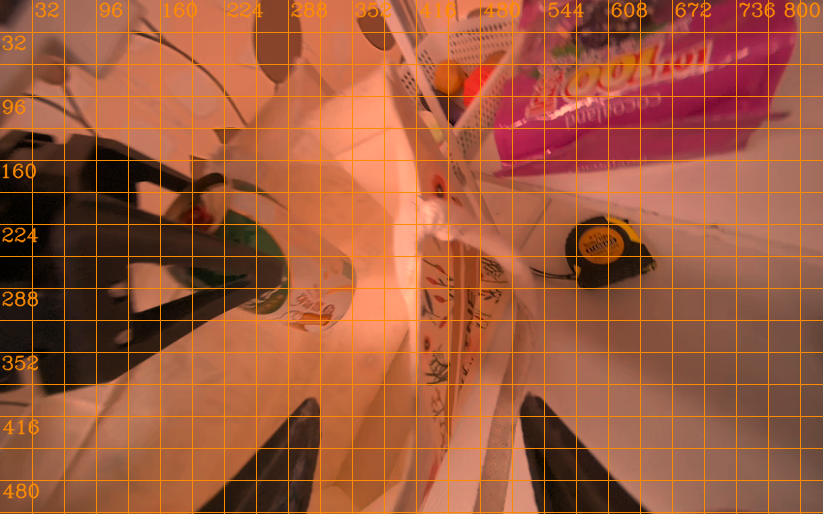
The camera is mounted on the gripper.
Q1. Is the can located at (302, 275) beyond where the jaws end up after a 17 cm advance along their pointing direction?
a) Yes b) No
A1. b

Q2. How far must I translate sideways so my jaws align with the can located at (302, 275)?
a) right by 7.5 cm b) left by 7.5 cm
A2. b

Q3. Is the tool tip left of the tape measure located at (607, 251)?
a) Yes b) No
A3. a

